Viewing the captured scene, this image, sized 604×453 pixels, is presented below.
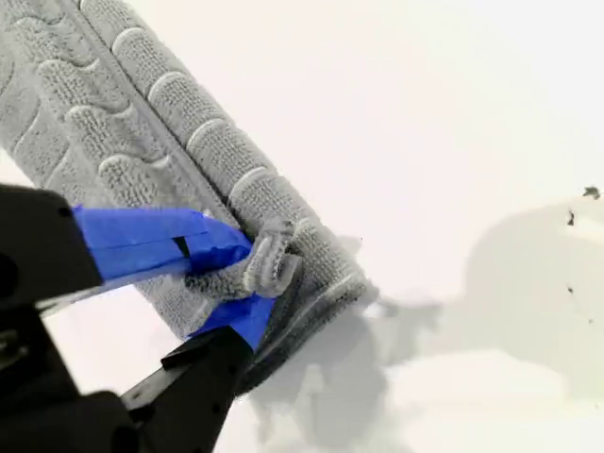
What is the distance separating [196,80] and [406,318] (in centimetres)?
10.9

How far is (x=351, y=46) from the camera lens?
12.4 cm

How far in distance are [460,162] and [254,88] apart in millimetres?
69

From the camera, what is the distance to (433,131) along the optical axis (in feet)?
0.404

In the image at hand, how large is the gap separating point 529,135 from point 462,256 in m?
0.039

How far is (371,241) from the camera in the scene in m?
0.141

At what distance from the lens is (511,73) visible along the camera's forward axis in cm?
11.1

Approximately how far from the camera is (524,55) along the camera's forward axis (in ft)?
0.357

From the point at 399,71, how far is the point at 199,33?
68 millimetres

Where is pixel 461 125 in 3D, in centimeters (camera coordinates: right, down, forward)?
(4.4, -2.8, 12.0)

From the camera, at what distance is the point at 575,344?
12.4 cm

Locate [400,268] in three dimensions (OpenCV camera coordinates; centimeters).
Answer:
(3.1, 1.4, 14.0)

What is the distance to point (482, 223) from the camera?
125 mm

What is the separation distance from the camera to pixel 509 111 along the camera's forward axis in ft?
0.375
